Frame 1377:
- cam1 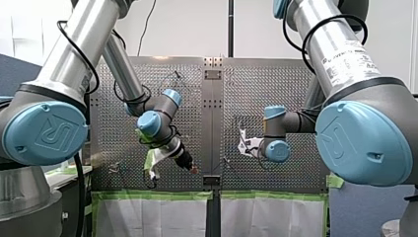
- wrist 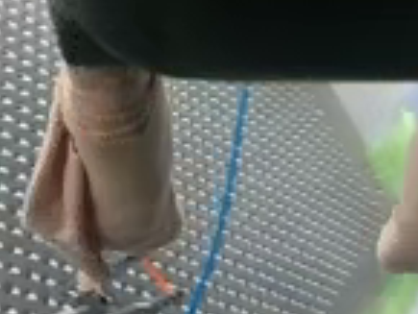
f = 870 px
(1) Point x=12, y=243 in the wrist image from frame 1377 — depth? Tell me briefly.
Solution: Approximately 58 cm.
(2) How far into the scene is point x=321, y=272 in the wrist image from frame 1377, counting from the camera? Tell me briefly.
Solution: It's roughly 84 cm from the lens.
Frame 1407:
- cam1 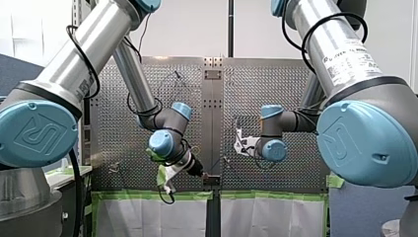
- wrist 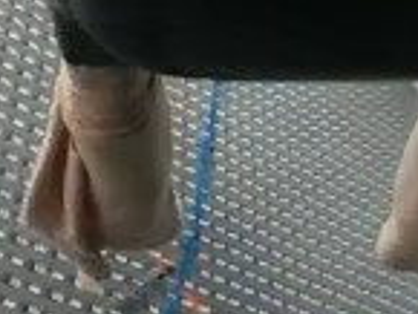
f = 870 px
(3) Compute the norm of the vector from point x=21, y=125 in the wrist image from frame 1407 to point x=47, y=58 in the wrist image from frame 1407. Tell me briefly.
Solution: Approximately 7 cm.
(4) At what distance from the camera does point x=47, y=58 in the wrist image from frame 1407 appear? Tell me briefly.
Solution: Roughly 63 cm from the viewpoint.
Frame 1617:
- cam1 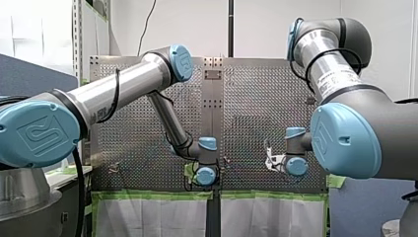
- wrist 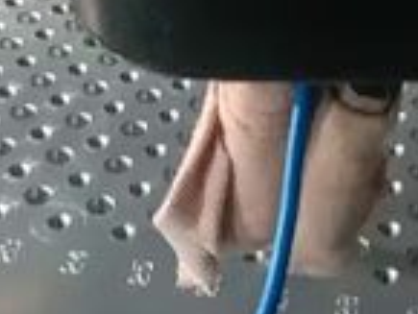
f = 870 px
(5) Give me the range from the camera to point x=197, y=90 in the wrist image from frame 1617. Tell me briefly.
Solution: 32 cm from the camera.
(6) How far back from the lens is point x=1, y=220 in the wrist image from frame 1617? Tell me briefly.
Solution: The depth is 27 cm.
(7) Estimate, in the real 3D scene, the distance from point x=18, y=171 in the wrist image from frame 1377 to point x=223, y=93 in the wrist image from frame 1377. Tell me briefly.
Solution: It comes to 29 cm.
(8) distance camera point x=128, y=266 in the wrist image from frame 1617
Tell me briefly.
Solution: I'd estimate 25 cm.
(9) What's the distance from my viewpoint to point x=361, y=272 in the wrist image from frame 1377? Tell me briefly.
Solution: Around 90 cm.
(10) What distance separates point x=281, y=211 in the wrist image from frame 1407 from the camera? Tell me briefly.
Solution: Roughly 71 cm from the viewpoint.
